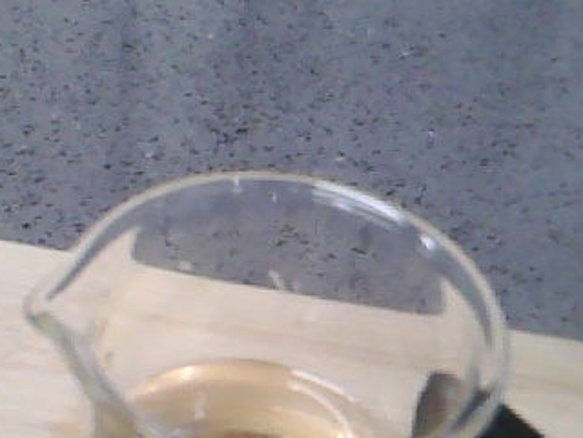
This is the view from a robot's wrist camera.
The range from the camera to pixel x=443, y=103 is 31.1 centimeters.
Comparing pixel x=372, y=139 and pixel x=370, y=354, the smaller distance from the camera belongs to pixel x=370, y=354.
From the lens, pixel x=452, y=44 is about 35.1 centimeters away.
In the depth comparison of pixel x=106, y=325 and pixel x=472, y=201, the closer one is pixel x=106, y=325.
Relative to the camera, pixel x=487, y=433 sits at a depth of 10.1 centimeters.
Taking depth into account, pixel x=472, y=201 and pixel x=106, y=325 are 17.1 centimeters apart.
